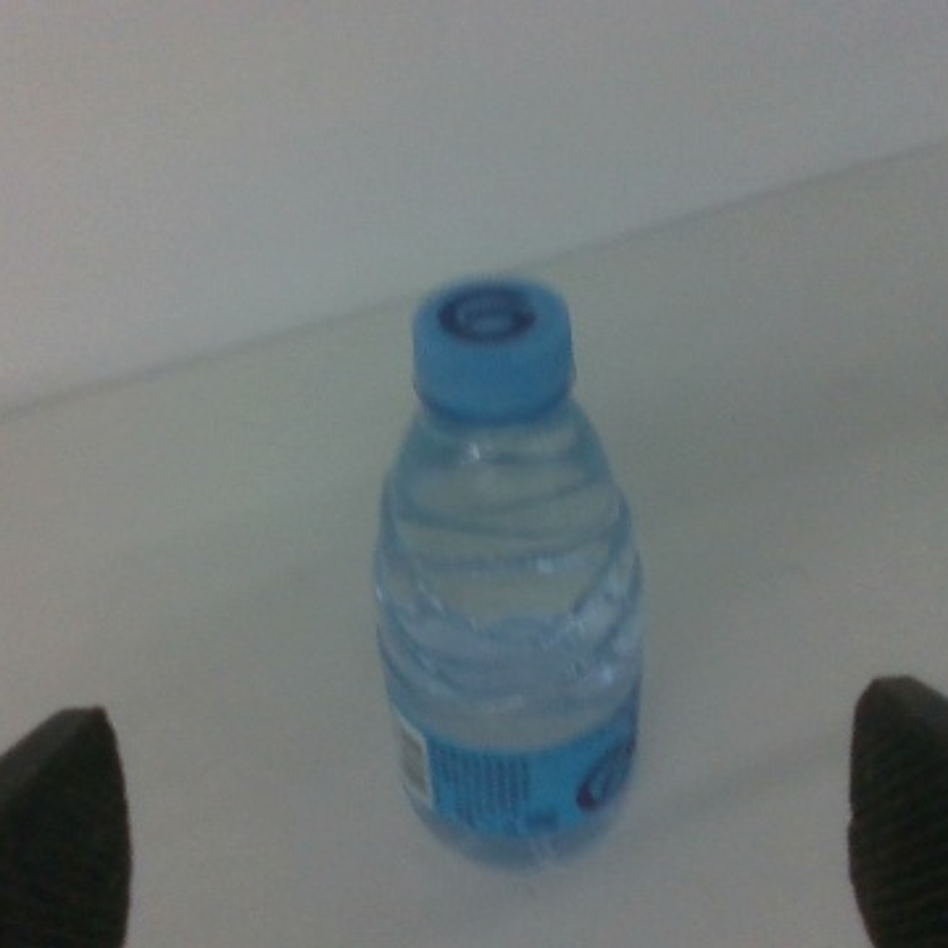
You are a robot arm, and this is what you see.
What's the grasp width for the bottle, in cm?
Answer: 6.2
